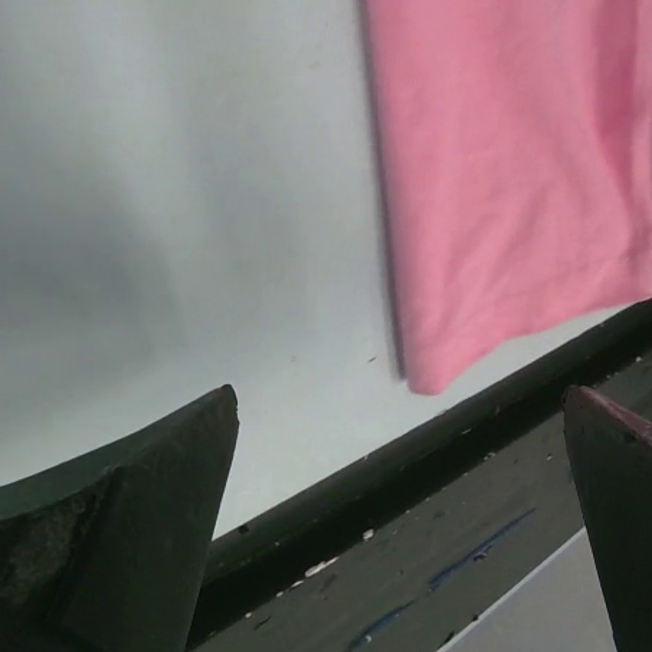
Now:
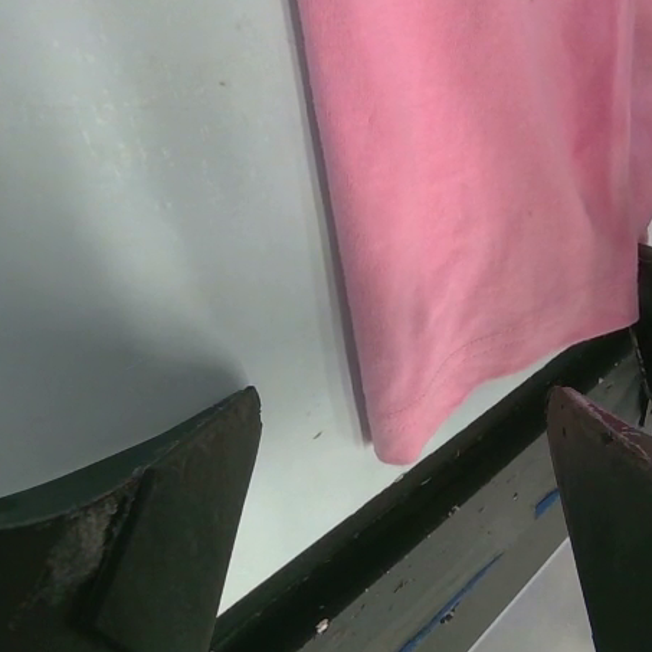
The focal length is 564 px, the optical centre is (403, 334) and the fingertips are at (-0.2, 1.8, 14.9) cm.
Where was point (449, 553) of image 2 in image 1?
[484, 496]
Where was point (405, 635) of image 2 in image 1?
[441, 564]
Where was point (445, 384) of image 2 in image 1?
[474, 332]
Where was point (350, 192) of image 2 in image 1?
[396, 154]
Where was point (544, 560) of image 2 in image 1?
[577, 529]
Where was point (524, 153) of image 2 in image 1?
[551, 133]
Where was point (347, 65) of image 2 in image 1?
[399, 50]
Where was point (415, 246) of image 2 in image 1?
[450, 206]
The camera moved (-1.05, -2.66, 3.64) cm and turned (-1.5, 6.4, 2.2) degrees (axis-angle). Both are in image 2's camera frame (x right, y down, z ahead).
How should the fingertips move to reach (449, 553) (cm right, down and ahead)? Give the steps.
Same point in image 1: (484, 496)
Lens distortion: small
With the camera's turn undone = (484, 496) rotated by (1.5, -6.4, -2.2) degrees = (426, 477)
Parallax in y = 477 - 553 = -76 px
Pixels from centre = 477 - 334 = 143 px
Depth = (focal length * move down - pixels from centre * move ahead) / parallax = (564 * (-2.66) - 143 * 3.64) / (-76) = (-1500.24 - 520.52) / (-76) = -2020.76 / (-76) = 26.6 cm
Right of the camera = (x - centre x) * depth / focal length = (449 - 403) * 26.6 / 564 = 2.2 cm
Down from the camera = (y - centre y) * depth / focal length = (553 - 334) * 26.6 / 564 = 10.3 cm
Offset = (right, down, depth) - fingertips = (2.2, 10.3, 26.6) - (-0.2, 1.8, 14.9) = (2.4, 8.5, 11.7) cm
Between the fingers? no
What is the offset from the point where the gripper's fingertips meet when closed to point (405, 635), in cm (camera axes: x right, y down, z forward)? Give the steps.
Same point in image 1: (441, 564)
Lens distortion: small
With the camera's turn undone = (441, 564) rotated by (1.5, -6.4, -2.2) degrees = (386, 546)
Parallax in y = 546 - 635 = -89 px
Pixels from centre = 546 - 334 = 212 px
Depth = (focal length * move down - pixels from centre * move ahead) / parallax = (564 * (-2.66) - 212 * 3.64) / (-89) = (-1500.24 - 771.68) / (-89) = -2271.92 / (-89) = 25.5 cm
Right of the camera = (x - centre x) * depth / focal length = (405 - 403) * 25.5 / 564 = 0.1 cm
Down from the camera = (y - centre y) * depth / focal length = (635 - 334) * 25.5 / 564 = 13.6 cm
Offset = (right, down, depth) - fingertips = (0.1, 13.6, 25.5) - (-0.2, 1.8, 14.9) = (0.3, 11.8, 10.6) cm
Between the fingers? no
